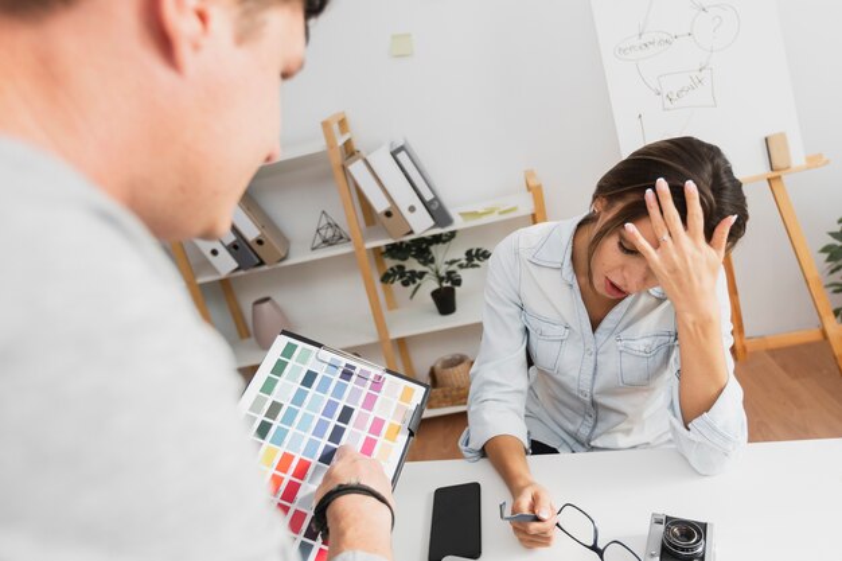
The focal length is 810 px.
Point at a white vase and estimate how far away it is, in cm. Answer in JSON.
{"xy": [266, 320], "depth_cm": 271.1}
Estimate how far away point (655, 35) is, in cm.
216.2
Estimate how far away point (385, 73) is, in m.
2.571
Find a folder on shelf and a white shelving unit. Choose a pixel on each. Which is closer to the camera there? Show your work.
Folder on shelf: pixel (400, 190), depth ≈ 244.8 cm
White shelving unit: pixel (369, 258), depth ≈ 273.2 cm
Depths: 244.8 < 273.2
Closer: folder on shelf
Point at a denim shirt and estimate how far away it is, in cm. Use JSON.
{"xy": [587, 362], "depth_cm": 166.9}
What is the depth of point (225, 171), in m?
0.970
